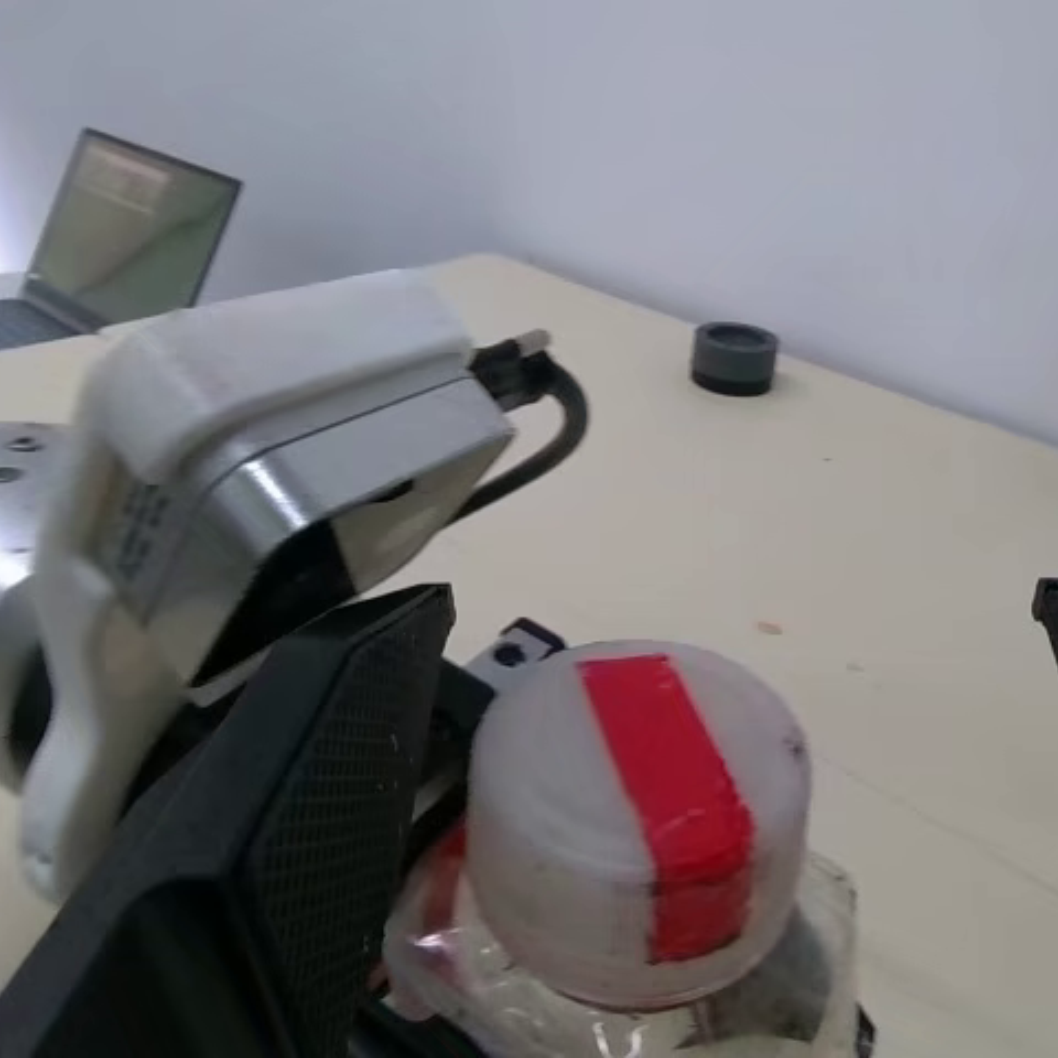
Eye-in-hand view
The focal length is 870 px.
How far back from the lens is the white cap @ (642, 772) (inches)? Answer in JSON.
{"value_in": 3.6}
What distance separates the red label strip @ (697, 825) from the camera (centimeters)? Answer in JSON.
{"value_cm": 8.6}
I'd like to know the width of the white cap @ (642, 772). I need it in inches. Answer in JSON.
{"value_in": 1.4}
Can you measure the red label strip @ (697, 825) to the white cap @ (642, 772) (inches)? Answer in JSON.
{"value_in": 0.3}
